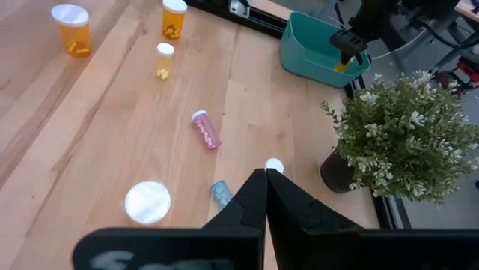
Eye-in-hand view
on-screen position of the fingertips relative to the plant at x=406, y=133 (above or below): Below.
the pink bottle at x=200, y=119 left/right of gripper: Left.
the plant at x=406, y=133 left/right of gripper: Right.
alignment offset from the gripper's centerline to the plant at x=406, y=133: Right 0.184 m; down 0.040 m.
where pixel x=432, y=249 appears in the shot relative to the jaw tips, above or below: Below.
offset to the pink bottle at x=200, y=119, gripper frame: Left 0.075 m; down 0.055 m; forward 0.275 m.
